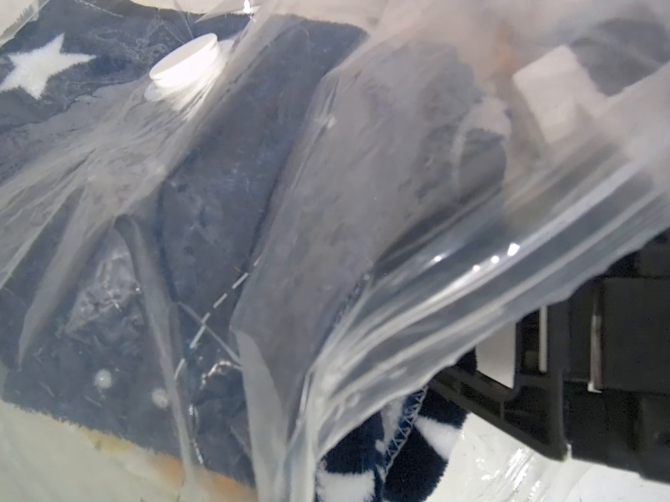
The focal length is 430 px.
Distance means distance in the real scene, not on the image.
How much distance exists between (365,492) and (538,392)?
0.227ft

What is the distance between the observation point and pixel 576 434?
13.0 cm

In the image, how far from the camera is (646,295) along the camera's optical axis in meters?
0.123

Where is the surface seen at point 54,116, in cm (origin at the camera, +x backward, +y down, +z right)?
(-24.2, -7.5, -16.7)

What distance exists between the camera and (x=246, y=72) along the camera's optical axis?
0.219 metres

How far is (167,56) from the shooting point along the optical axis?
25.1cm

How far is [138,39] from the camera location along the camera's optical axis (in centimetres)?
26.0

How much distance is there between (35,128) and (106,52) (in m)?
0.061

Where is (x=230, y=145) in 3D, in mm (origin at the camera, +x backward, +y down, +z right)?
(-194, -44, -48)

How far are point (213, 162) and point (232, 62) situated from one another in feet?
0.248

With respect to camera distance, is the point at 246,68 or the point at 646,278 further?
the point at 246,68

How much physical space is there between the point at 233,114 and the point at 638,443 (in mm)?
186

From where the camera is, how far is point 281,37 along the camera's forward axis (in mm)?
231

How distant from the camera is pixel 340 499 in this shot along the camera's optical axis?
0.502 ft

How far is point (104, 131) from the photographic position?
229 mm

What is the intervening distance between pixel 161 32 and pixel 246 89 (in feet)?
0.329

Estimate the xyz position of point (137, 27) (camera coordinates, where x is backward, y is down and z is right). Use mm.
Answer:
(-265, -131, -125)

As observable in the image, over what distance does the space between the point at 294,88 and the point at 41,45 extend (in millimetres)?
183

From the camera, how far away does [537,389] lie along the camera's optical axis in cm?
13.7
